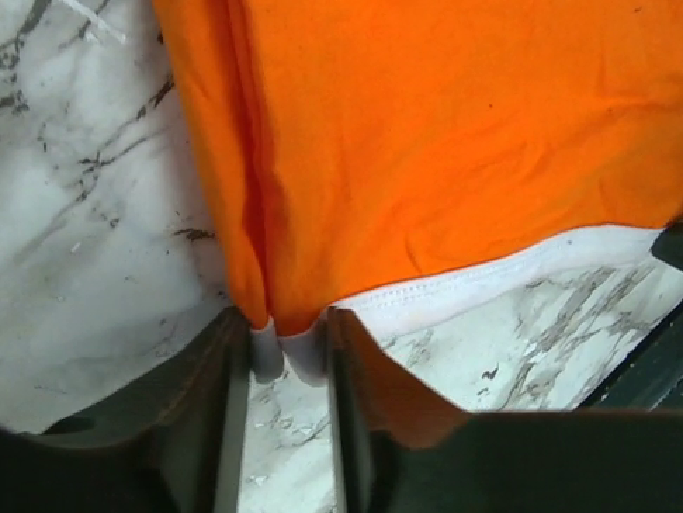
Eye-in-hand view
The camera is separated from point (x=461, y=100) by 15.3 centimeters.
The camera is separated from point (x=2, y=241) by 11.2 centimeters.
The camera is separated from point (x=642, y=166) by 20.0 centimeters.
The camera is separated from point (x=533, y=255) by 19.2 centimeters.
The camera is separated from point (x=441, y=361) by 22.3 centimeters.
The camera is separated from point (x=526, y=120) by 16.9 centimeters.
